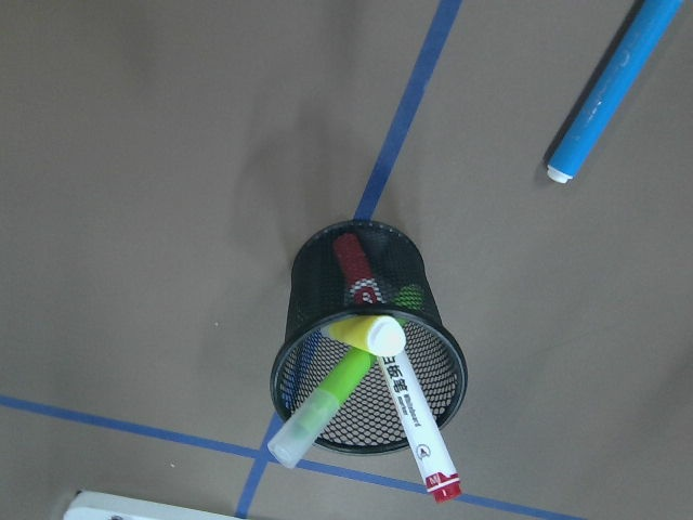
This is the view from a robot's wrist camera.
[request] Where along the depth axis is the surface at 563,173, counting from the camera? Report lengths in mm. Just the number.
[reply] 270
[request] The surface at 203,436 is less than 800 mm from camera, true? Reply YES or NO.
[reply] YES
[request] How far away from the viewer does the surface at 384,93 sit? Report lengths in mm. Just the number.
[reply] 259
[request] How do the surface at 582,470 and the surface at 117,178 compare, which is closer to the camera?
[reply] surface at 117,178
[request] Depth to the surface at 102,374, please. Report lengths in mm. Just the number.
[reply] 342
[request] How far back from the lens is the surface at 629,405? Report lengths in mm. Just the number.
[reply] 373
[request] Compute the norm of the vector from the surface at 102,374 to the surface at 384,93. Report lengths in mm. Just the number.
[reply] 261
